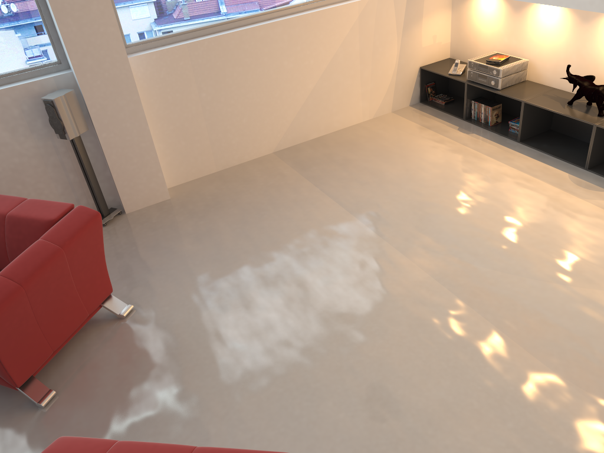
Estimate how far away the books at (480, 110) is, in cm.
518.6
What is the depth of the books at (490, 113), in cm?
507.2
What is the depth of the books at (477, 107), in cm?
522.0
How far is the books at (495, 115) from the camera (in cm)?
503.7
